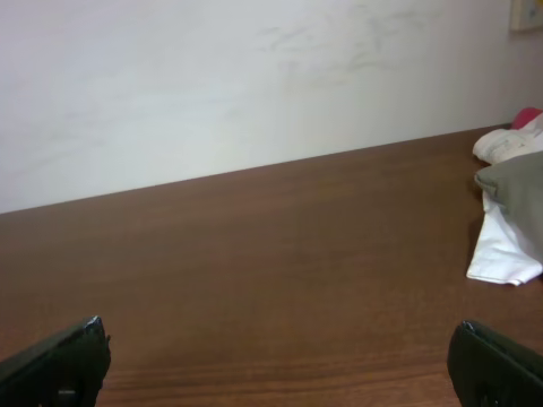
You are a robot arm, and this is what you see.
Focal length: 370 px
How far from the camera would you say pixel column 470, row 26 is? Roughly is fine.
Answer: approximately 529 mm
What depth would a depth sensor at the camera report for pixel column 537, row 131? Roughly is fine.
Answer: approximately 459 mm
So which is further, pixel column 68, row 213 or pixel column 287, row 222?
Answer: pixel column 68, row 213
